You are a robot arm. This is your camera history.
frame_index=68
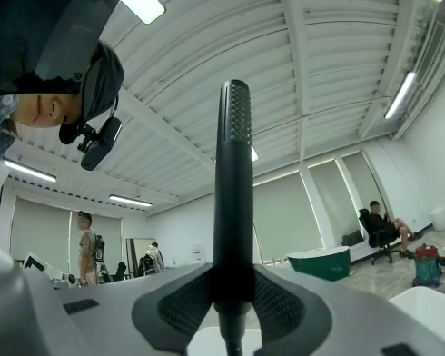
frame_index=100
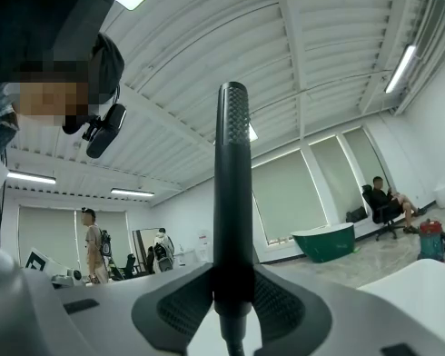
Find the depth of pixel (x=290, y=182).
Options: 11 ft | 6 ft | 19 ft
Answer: 11 ft
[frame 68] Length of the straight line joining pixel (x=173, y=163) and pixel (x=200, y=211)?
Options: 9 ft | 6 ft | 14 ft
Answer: 6 ft
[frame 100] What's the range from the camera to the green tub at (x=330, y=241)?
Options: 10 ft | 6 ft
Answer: 6 ft
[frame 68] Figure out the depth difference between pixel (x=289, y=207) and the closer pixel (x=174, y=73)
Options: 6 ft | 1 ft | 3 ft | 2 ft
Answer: 6 ft
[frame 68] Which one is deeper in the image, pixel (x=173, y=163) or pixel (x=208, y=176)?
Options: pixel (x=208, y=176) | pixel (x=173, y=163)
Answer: pixel (x=208, y=176)
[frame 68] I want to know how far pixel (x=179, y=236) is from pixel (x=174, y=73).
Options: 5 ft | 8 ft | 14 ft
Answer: 14 ft
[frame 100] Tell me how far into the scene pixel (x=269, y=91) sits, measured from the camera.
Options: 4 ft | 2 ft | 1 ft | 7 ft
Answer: 7 ft
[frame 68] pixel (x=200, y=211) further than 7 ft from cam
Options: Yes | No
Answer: Yes
